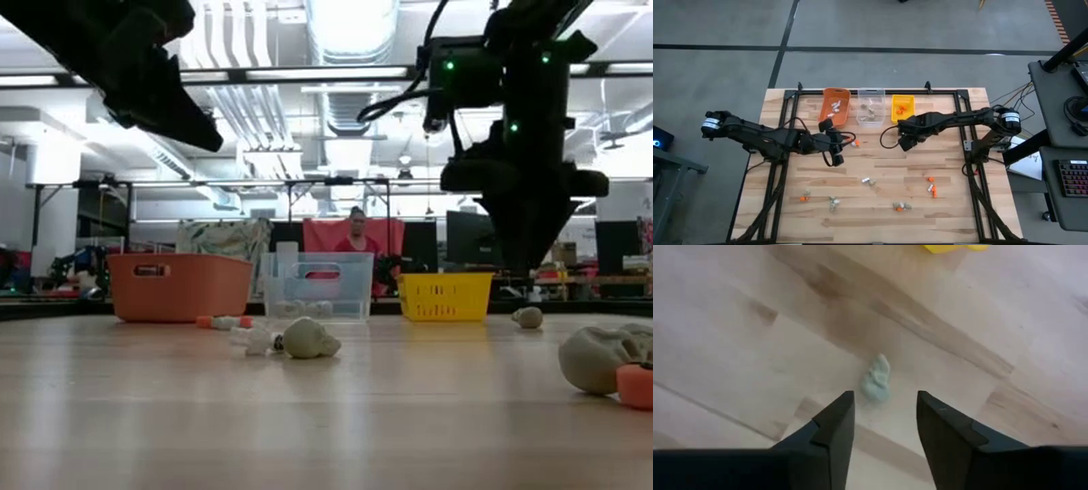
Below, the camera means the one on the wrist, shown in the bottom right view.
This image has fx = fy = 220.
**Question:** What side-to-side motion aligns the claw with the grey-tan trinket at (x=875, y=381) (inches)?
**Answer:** left: 0.2

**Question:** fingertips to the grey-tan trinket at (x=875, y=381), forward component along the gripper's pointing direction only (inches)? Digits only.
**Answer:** 2.2

